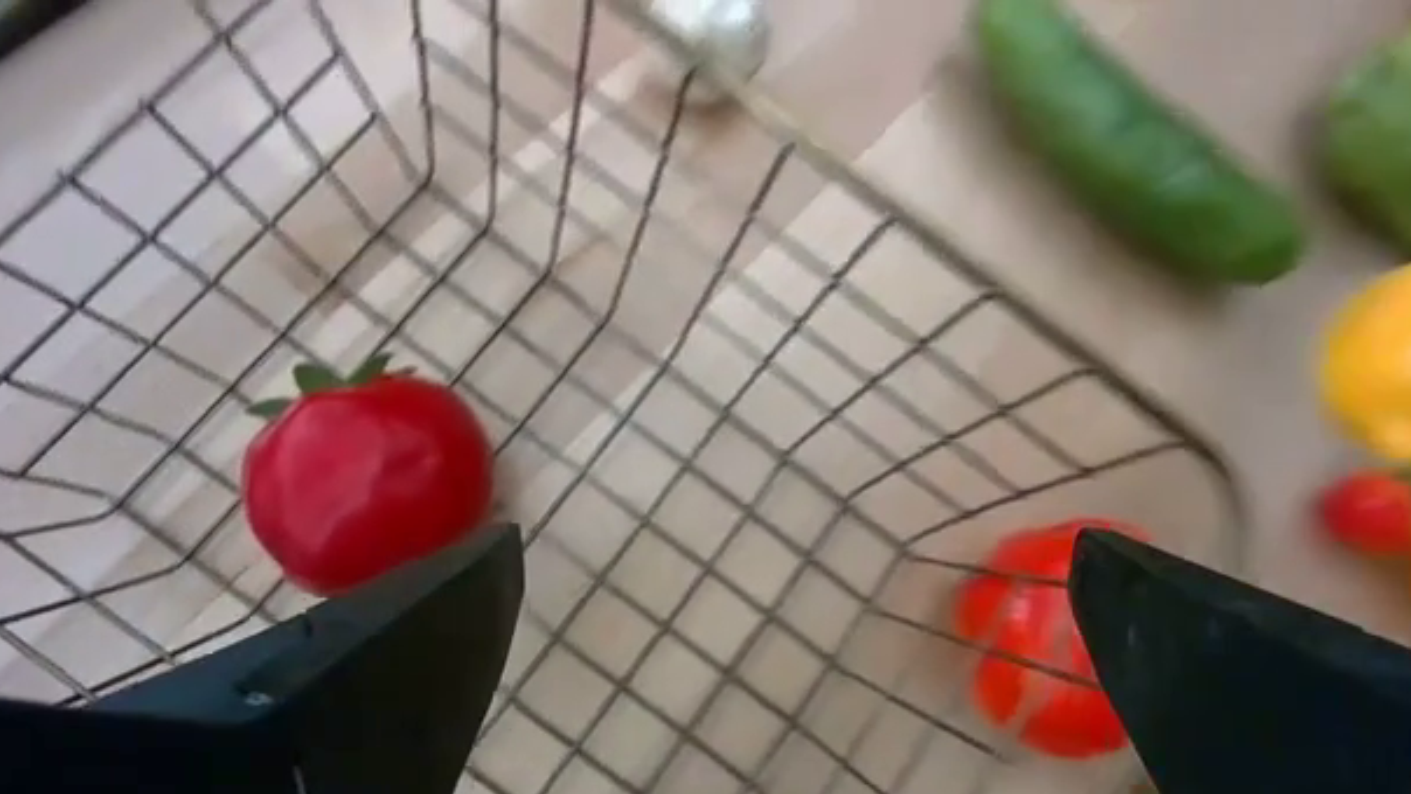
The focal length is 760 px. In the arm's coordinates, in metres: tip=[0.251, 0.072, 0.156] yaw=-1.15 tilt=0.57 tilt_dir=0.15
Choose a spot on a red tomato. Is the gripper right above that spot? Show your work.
Red tomato: pixel (1370, 505)
Going straight down, the gripper lands at: (655, 574)
Error right in the picture ≈ 0.279 m
Error up in the picture ≈ 0.025 m
Picture right, in the arm's axes = (cos(yaw), sin(yaw)) = (cos(-1.15), sin(-1.15)) = (0.408, -0.913)
Picture up, in the arm's axes = (-sin(yaw), cos(yaw)) = (0.913, 0.408)
Move = error right · picture right + error up · picture up = 0.279 · (0.408, -0.913) + 0.025 · (0.913, 0.408) = (0.137, -0.245) m
Goal = tip + move = (0.251, 0.072) + (0.137, -0.245) = (0.388, -0.173) m
Distance to move = √(0.137² + (-0.245)²) = 0.281 m
Lined up (within 0.02 m)? 0.281 ≥ 0.02, so no
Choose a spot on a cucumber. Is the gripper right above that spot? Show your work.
Cucumber: pixel (1148, 171)
Going straight down, the gripper lands at: (655, 574)
Error right in the picture ≈ 0.187 m
Error up in the picture ≈ 0.153 m
Picture right, in the arm's axes = (cos(yaw), sin(yaw)) = (cos(-1.15), sin(-1.15)) = (0.408, -0.913)
Picture up, in the arm's axes = (-sin(yaw), cos(yaw)) = (0.913, 0.408)
Move = error right · picture right + error up · picture up = 0.187 · (0.408, -0.913) + 0.153 · (0.913, 0.408) = (0.216, -0.108) m
Goal = tip + move = (0.251, 0.072) + (0.216, -0.108) = (0.467, -0.036) m
Distance to move = √(0.216² + (-0.108)²) = 0.241 m
Lined up (within 0.02 m)? 0.241 ≥ 0.02, so no
